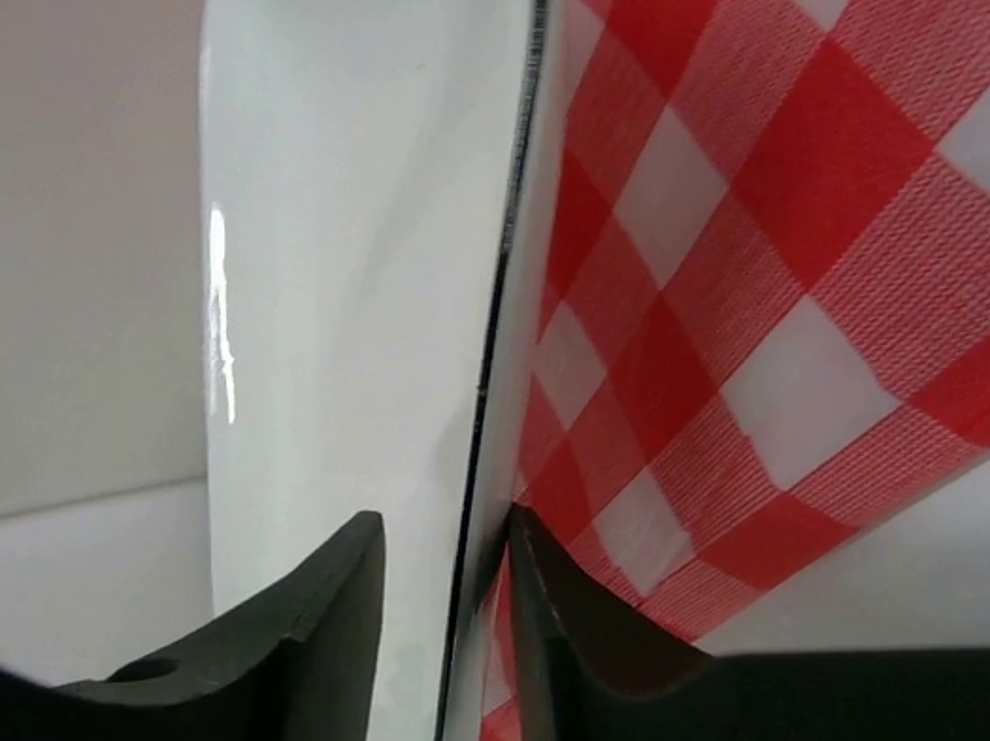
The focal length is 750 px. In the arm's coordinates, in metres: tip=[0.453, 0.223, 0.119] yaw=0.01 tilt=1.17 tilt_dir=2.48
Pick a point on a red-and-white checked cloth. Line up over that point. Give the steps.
Red-and-white checked cloth: at (809, 298)
Going straight down, the gripper lands at: (688, 469)
Error right in the image ≈ 0.032 m
Error up in the image ≈ 0.044 m
Image right, in the arm's axes = (cos(yaw), sin(yaw)) = (cos(0.01), sin(0.01)) = (1.000, 0.010)
Image up, in the arm's axes = (-sin(yaw), cos(yaw)) = (-0.010, 1.000)
Move = error right · image right + error up · image up = 0.032 · (1.000, 0.010) + 0.044 · (-0.010, 1.000) = (0.032, 0.044) m
Goal = tip + move = (0.453, 0.223) + (0.032, 0.044) = (0.485, 0.267) m
Length of the move = √(0.032² + 0.044²) = 0.054 m
Already lined up (within 0.02 m)? 0.054 ≥ 0.02, so no
